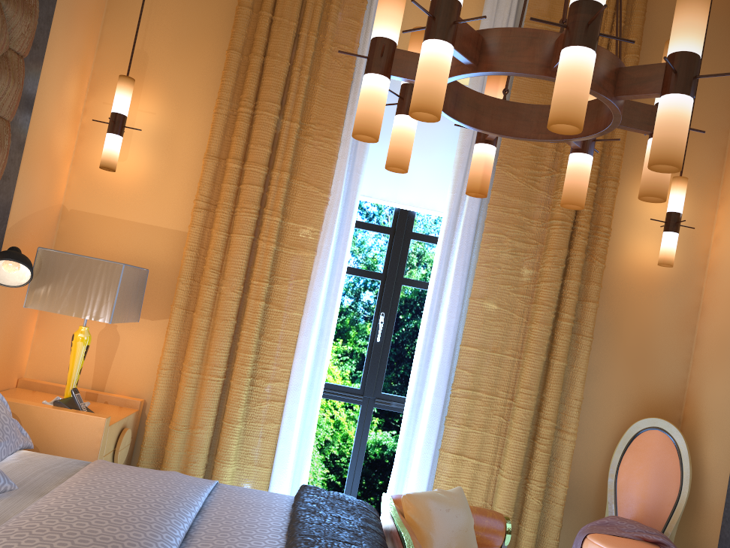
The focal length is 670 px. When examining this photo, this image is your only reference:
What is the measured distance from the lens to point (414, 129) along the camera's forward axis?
8.06ft

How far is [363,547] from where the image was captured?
230 centimetres

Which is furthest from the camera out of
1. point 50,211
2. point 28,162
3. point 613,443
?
point 613,443

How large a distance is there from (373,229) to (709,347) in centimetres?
215

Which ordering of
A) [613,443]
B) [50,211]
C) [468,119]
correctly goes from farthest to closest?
1. [613,443]
2. [50,211]
3. [468,119]

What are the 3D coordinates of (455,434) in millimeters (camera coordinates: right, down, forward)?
(525, 932, 3840)

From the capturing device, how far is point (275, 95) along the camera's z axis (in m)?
3.81

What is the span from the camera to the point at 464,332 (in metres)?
3.89

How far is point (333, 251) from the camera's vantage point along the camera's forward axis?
390 cm

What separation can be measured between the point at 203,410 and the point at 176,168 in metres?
1.43

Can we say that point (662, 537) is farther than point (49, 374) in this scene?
No

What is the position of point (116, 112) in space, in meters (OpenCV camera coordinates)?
(-1.38, -0.89, 3.72)

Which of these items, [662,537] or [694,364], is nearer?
[662,537]

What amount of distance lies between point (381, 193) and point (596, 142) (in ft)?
4.34

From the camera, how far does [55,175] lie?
3752 millimetres

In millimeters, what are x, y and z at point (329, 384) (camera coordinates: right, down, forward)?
(-226, 698, 4198)

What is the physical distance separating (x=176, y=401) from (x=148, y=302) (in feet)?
2.04

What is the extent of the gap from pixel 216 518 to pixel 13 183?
6.17ft

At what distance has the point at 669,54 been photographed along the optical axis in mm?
1848

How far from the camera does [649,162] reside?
6.02ft

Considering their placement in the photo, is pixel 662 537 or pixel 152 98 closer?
pixel 662 537

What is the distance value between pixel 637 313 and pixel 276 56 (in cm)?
265

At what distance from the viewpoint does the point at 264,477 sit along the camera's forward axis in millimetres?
3764
